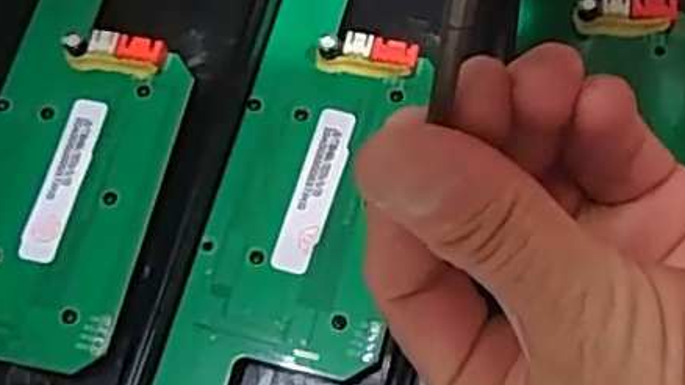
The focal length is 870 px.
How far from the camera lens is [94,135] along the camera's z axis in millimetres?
252

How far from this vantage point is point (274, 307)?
230 mm

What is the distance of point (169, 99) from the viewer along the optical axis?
0.255 meters

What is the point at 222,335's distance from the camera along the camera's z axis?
22.7 centimetres

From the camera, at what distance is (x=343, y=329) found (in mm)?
227

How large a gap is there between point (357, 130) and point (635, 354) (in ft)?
0.425

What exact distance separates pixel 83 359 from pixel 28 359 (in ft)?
0.047

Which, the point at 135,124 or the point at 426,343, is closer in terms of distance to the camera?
the point at 426,343

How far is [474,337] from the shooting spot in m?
0.165

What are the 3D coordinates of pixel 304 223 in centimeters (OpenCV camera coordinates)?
(-1.0, 0.8, 23.8)

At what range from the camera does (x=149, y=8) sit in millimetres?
273

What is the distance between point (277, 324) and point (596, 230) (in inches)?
3.66

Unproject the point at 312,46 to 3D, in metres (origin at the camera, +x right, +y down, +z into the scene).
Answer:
(-0.009, -0.043, 0.258)

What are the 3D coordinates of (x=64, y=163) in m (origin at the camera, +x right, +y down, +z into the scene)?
(-0.078, -0.008, 0.248)

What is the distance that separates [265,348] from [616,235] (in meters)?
0.099

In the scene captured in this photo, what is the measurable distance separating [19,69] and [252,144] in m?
0.075

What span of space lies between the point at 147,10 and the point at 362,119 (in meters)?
0.079

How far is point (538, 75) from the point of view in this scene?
0.135 meters

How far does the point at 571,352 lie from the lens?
0.447 feet

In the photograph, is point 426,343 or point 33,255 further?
point 33,255
